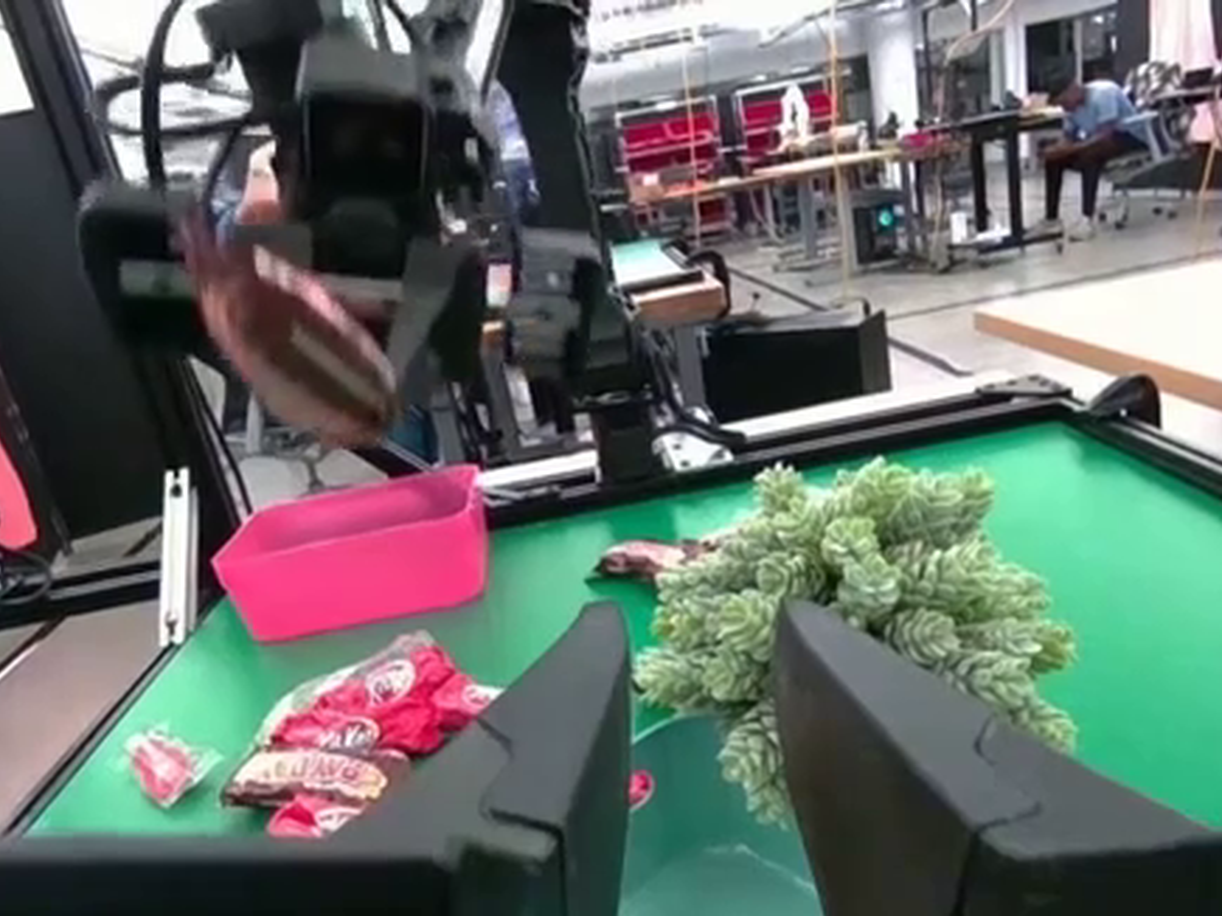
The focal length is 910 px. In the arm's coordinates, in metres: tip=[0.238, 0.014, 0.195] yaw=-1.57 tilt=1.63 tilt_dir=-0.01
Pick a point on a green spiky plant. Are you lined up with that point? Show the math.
Green spiky plant: at (866, 546)
Where the gripper would land if lowered straight down: below the image
Gap right in the image: about 0.063 m
Gap up in the image: about 0.188 m
Image right, in the arm's axes = (cos(yaw), sin(yaw)) = (cos(-1.57), sin(-1.57)) = (0.001, -1.000)
Image up, in the arm's axes = (-sin(yaw), cos(yaw)) = (1.000, 0.001)
Move = gap right * image right + gap up * image up = 0.063 * (0.001, -1.000) + 0.188 * (1.000, 0.001) = (0.188, -0.063) m
Target = tip + move = (0.238, 0.014) + (0.188, -0.063) = (0.426, -0.049) m
Distance to move = sqrt(0.188^2 + (-0.063)^2) = 0.198 m
Lined up (within 0.02 m)? 0.198 >= 0.02, so no
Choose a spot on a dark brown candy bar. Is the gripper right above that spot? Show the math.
Dark brown candy bar: at (285, 774)
Where the gripper would land if lowered straight down: below the image
Gap right in the image: about -0.207 m
Gap up in the image: about 0.287 m
Image right, in the arm's axes = (cos(yaw), sin(yaw)) = (cos(-1.57), sin(-1.57)) = (0.001, -1.000)
Image up, in the arm's axes = (-sin(yaw), cos(yaw)) = (1.000, 0.001)
Move = gap right * image right + gap up * image up = -0.207 * (0.001, -1.000) + 0.287 * (1.000, 0.001) = (0.287, 0.207) m
Target = tip + move = (0.238, 0.014) + (0.287, 0.207) = (0.525, 0.221) m
Distance to move = sqrt(0.287^2 + 0.207^2) = 0.354 m
Lined up (within 0.02 m)? 0.354 >= 0.02, so no
